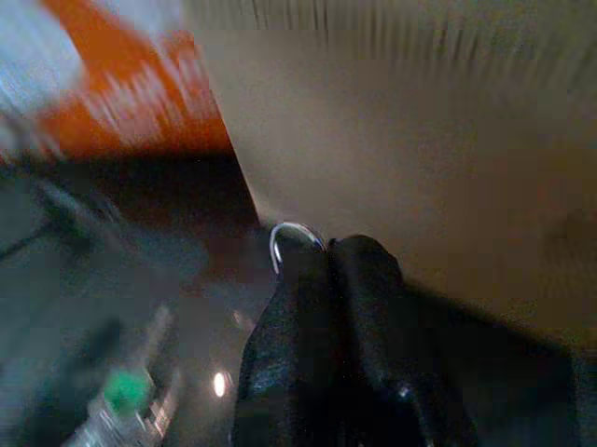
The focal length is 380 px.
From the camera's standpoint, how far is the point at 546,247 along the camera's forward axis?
11.7 centimetres

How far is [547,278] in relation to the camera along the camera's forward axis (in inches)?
5.02

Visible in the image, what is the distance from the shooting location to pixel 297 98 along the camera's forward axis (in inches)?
5.10

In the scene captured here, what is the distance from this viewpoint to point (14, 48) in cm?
18.7

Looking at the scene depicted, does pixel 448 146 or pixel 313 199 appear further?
pixel 313 199

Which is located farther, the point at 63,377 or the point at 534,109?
the point at 63,377

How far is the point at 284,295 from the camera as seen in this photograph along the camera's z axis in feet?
0.226

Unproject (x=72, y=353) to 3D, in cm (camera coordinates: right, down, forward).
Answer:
(-12.0, 7.0, 19.9)

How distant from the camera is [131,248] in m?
0.230

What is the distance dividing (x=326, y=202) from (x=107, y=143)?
0.153m

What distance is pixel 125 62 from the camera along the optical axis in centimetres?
18.1

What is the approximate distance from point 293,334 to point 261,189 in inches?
5.58

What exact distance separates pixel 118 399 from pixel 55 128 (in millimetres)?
166

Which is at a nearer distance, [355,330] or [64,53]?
[355,330]

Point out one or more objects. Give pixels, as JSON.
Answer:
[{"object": "small metal ring", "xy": [294, 244]}]

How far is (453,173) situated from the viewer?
114 millimetres

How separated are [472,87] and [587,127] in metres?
0.026

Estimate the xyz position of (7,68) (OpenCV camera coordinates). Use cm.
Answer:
(-15.3, -8.1, 19.8)
